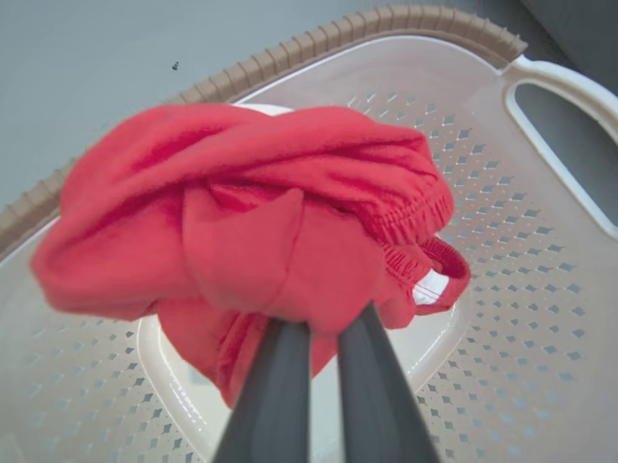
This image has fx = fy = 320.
Please compute the straight-line distance between the point at (553,411) and the point at (94,406). Use inches. 9.9 inches.
Which is further into the scene, the point at (174,413) or the point at (94,406)? The point at (174,413).
How far into the scene is the point at (481,430), counting from the camera? Use inches. 6.9 inches.
Camera-wise, the point at (506,200) or the point at (129,332), which is closer? The point at (506,200).
Judge whether the point at (72,24) lies more than 7.7 inches away from the camera. Yes.
Is the point at (553,411) more than 10 inches from where the picture was taken? No.
